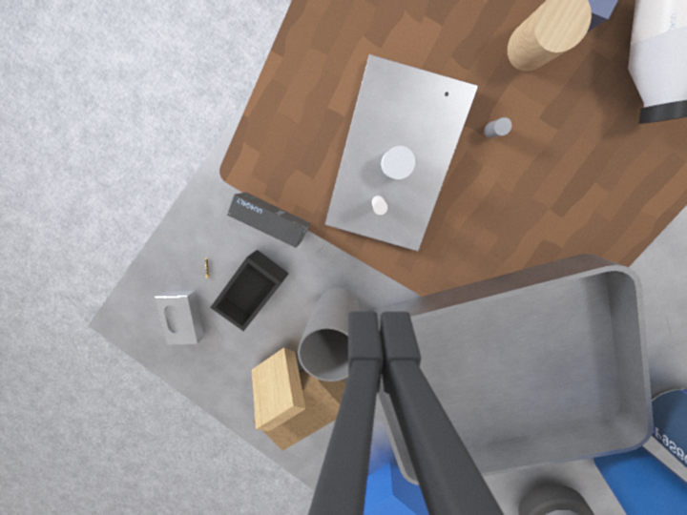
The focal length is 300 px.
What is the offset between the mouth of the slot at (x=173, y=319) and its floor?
0.4 centimeters
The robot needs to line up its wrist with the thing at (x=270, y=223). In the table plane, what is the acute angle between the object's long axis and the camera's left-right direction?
25 degrees
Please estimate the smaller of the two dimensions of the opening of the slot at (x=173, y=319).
1.8 centimeters
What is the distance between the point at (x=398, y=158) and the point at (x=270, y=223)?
13.8 centimeters
